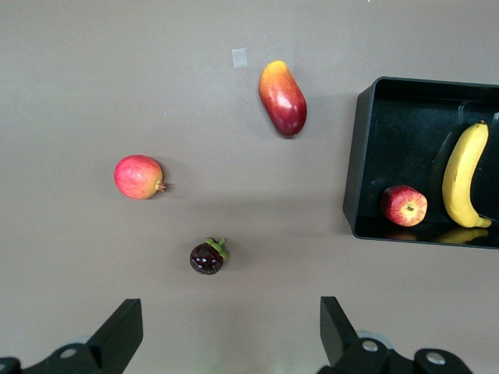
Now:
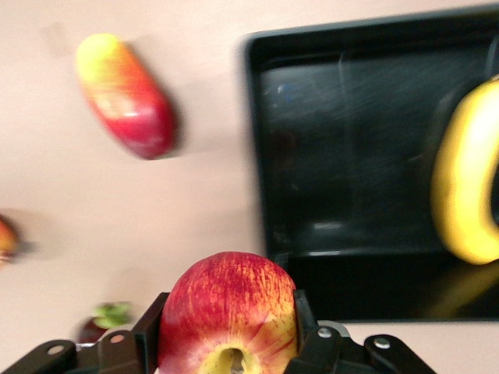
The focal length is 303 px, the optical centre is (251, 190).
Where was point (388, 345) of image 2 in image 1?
on the gripper
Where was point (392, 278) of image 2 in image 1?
[416, 229]
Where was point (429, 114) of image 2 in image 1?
[444, 137]
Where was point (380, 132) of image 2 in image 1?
[416, 143]
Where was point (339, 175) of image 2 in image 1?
[389, 165]
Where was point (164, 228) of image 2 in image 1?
[271, 186]
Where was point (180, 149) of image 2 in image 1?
[300, 135]
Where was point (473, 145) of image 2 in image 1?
[467, 154]
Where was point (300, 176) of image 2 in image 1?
[366, 162]
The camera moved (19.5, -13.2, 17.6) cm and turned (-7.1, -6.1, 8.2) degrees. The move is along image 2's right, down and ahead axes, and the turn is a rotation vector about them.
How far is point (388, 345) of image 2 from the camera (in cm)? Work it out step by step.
Match in image 1: it moves with the camera, so can't triangulate
Depth ≈ 10.2 cm
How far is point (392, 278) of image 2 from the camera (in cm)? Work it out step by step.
Match in image 1: (416, 229)
Lens distortion: small
Without the rotation = (416, 229) rotated by (7.1, 6.1, -8.2) degrees = (461, 165)
Parallax in y = 165 - 278 = -113 px
Pixels from centre = 165 - 190 = -25 px
Depth = (focal length · move down - pixels from centre · move ahead) / parallax = (303 · (-13.2) - (-25) · 17.6) / (-113) = (-3999.6 - (-440)) / (-113) = -3559.6 / (-113) = 31.5 cm
